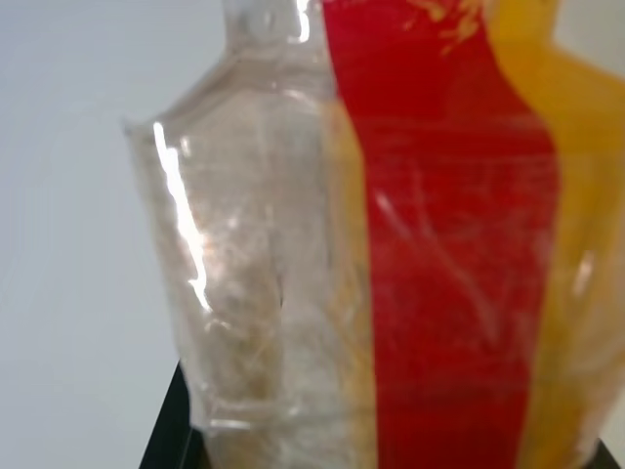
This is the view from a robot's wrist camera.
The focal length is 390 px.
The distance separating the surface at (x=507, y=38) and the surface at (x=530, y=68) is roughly 2 cm.
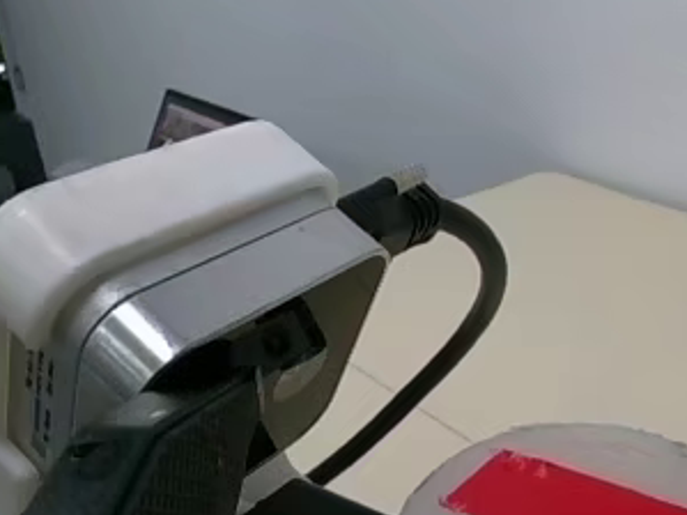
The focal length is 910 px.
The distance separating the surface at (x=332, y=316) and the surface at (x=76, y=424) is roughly 4 cm.
